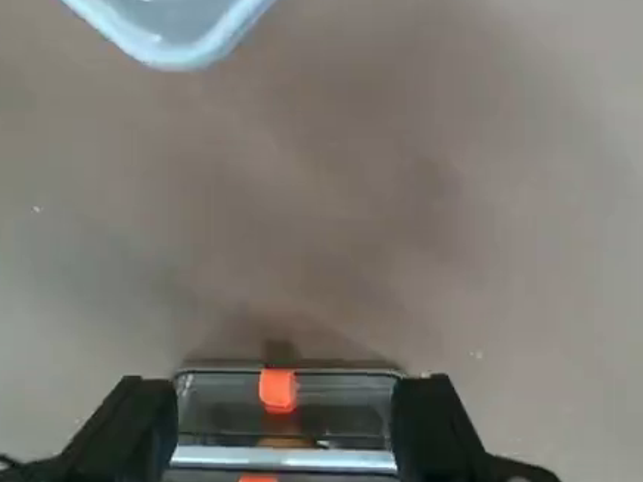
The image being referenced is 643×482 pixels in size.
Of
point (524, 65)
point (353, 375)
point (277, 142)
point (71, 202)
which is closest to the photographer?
point (524, 65)

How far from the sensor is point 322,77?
21.4cm

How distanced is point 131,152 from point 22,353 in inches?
5.85

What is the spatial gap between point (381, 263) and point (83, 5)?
0.159 m

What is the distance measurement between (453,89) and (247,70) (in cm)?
7.9

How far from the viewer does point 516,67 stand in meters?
0.204

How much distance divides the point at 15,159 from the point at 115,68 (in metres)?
0.068

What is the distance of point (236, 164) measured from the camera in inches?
9.36

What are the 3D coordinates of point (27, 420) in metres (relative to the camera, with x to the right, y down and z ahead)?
(-0.176, 0.107, 0.345)

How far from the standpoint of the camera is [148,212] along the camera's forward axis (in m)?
0.256

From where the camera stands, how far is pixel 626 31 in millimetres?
194

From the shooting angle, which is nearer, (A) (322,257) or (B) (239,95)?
(B) (239,95)

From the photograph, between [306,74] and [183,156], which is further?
[183,156]

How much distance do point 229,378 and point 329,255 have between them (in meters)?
0.086

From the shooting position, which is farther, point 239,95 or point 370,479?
point 370,479

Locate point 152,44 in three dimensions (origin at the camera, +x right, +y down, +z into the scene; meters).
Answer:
(-0.064, -0.074, 0.211)

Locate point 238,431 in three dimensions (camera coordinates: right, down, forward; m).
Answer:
(-0.038, 0.087, 0.267)

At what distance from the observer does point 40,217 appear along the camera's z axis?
0.263 meters

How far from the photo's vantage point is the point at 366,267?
0.853 feet

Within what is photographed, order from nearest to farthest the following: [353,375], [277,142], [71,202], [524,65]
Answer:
[524,65]
[277,142]
[71,202]
[353,375]

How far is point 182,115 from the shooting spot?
0.749ft

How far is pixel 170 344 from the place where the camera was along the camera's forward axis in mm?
299

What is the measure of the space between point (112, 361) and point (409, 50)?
22.4cm
